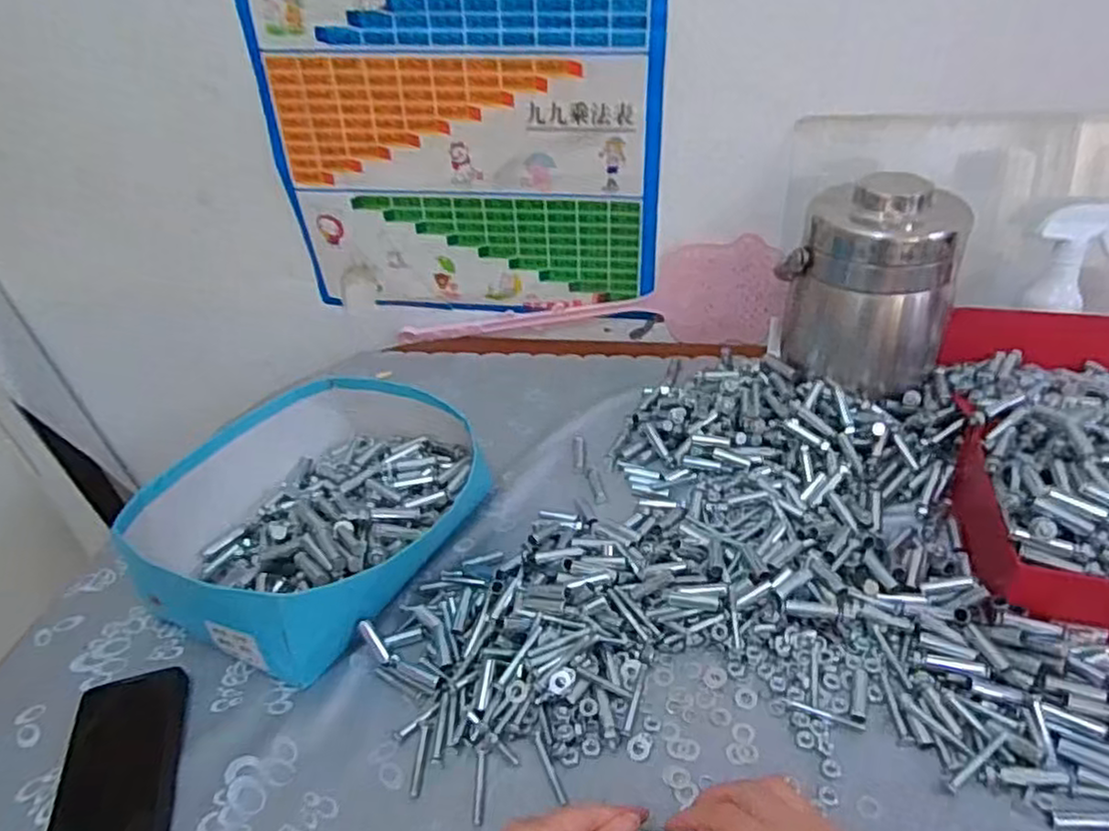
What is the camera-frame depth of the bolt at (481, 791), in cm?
48.6
